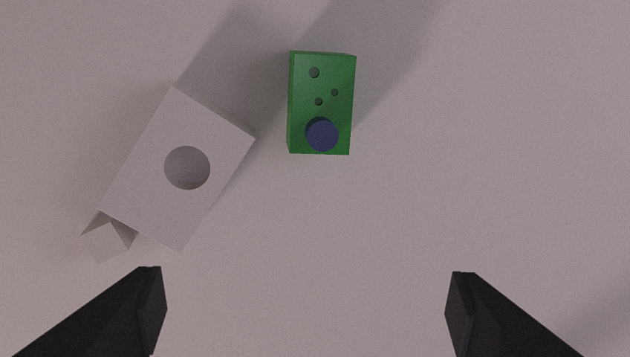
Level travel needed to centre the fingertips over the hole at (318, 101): 0.041 meters
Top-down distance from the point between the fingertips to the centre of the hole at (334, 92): 0.056 meters
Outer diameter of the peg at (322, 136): 0.026 meters
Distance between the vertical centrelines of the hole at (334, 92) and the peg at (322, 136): 0.035 meters
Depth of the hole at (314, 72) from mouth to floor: 0.008 meters
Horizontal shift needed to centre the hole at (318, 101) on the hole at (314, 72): 0.024 meters
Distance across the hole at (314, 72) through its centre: 0.009 meters
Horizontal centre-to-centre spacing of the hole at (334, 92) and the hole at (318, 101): 0.015 meters
